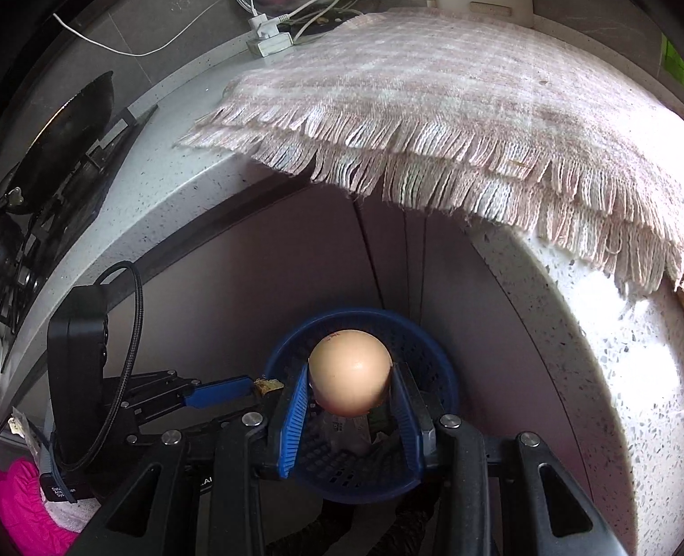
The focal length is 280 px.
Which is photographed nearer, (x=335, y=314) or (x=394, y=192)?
(x=394, y=192)

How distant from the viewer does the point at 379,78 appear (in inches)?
5.90

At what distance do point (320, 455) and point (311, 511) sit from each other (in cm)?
56.1

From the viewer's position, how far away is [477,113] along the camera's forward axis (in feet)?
0.36

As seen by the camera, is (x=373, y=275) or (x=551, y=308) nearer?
(x=551, y=308)

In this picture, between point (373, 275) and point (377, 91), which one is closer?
point (377, 91)

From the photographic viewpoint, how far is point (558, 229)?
3.06 inches

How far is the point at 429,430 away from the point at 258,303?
0.30 meters

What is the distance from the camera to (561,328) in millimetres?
72

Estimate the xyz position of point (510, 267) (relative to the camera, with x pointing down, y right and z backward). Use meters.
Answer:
(-0.005, 0.066, -0.094)

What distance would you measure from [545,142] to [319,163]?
0.12 metres

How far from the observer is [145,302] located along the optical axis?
0.799 ft

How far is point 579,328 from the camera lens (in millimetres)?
64

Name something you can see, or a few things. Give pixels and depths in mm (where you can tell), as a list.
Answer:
- black pan [73,121]
- cracked eggshell [349,372]: 102 mm
- fringed cloth [434,103]: 123 mm
- basket [427,357]: 325 mm
- speckled stone counter [612,366]

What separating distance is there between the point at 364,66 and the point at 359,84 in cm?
4.1

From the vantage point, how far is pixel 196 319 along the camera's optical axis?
303 millimetres

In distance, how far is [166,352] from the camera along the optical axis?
12.72 inches

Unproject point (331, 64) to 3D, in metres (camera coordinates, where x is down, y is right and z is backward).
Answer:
(-0.189, -0.011, -0.188)
